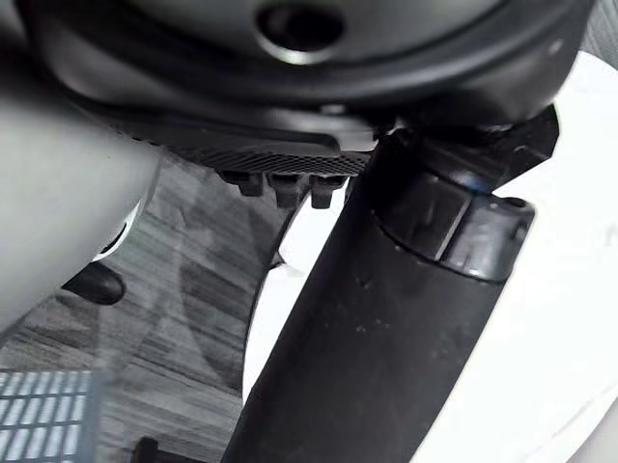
I need to know which is nearer the camera, the spot at pixel 250,266 or the spot at pixel 20,154.
the spot at pixel 20,154
Give me the range from the camera to the spot at pixel 254,240. In millimeters, please.
about 652 millimetres
Let me know the depth of the spot at pixel 40,81. In millimeters, please.
about 88 millimetres
